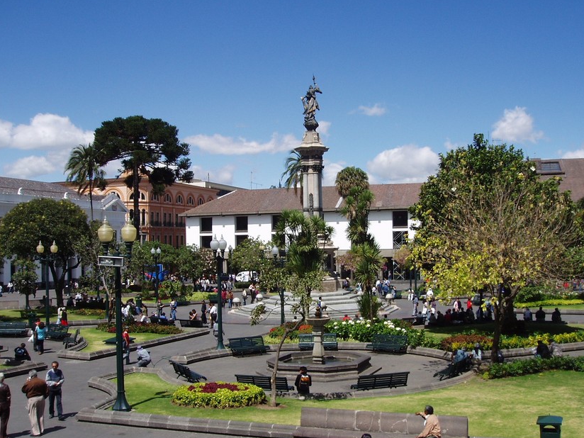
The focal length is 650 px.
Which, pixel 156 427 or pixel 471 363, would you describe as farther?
pixel 471 363

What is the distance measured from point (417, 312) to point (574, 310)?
9.25 metres

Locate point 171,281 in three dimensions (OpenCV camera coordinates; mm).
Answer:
(-8796, 4599, 47450)

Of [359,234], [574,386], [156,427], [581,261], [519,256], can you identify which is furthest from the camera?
[359,234]

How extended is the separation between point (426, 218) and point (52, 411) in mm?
21218

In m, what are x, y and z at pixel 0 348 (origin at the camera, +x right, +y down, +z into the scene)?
(-12.38, 5.49, 27.56)

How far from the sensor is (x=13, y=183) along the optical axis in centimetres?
6696

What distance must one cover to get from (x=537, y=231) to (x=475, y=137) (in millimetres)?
8700

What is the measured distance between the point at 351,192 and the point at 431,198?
11.4 metres

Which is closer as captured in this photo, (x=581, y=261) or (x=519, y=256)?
(x=519, y=256)

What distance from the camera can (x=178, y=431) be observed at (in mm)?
14004

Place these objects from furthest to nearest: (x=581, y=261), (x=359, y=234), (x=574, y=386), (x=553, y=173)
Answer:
1. (x=553, y=173)
2. (x=359, y=234)
3. (x=581, y=261)
4. (x=574, y=386)

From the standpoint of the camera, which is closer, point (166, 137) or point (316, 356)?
point (316, 356)

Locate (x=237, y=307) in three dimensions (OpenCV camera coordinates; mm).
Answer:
(-3660, 5934, 43070)

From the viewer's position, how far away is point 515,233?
21.7m

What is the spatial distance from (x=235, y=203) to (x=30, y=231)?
3445cm

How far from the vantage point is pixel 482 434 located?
42.6ft

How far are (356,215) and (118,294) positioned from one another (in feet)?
78.0

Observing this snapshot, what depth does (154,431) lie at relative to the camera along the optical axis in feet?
46.3

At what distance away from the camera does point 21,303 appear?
47.3 metres

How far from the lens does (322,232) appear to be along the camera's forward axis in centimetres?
3061

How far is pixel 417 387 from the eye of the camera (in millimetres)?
17675

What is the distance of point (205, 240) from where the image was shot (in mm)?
72467
